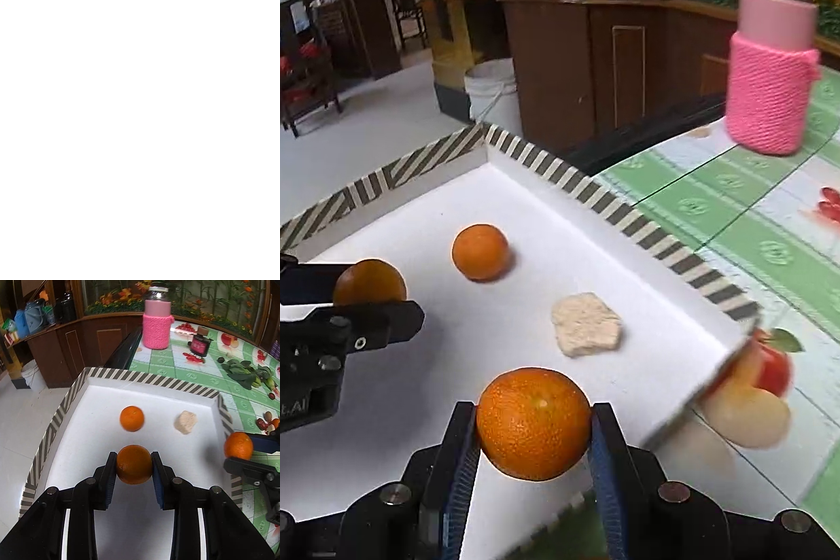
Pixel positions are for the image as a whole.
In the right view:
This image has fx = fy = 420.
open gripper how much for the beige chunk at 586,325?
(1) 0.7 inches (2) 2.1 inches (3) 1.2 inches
(3) 1.2 inches
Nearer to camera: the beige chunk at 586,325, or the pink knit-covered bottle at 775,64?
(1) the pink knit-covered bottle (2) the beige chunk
(2) the beige chunk
